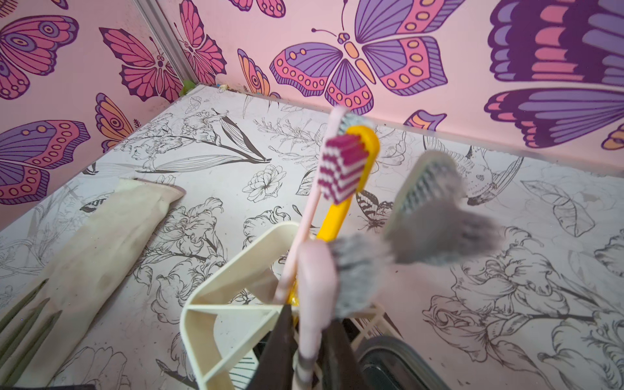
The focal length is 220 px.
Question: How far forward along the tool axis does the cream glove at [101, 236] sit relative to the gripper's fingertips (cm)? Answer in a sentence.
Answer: Along the gripper's pointing direction, the cream glove at [101, 236] lies ahead of the fingertips by 17.3 centimetres.

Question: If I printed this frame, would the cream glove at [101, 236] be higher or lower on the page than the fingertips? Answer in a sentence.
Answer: The cream glove at [101, 236] is higher in the frame.

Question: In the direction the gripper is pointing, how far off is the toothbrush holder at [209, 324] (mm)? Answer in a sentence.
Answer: The remaining forward travel before the fingers are even with the toothbrush holder at [209, 324] is 13 millimetres.

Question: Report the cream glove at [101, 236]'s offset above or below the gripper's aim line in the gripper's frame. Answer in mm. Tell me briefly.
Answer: Move 95 millimetres down.

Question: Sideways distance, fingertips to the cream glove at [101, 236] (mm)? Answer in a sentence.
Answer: The lateral offset of the cream glove at [101, 236] from the gripper fingertips is 278 millimetres left.

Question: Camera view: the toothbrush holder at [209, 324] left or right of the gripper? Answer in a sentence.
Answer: Horizontally, the toothbrush holder at [209, 324] is offset from the gripper to the left.

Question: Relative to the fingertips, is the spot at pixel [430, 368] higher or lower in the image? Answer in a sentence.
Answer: In the image, the spot at pixel [430, 368] appears lower than the fingertips.

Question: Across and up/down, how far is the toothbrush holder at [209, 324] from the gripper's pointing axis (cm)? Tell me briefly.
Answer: Move the gripper 5.3 centimetres left and 2.5 centimetres down.

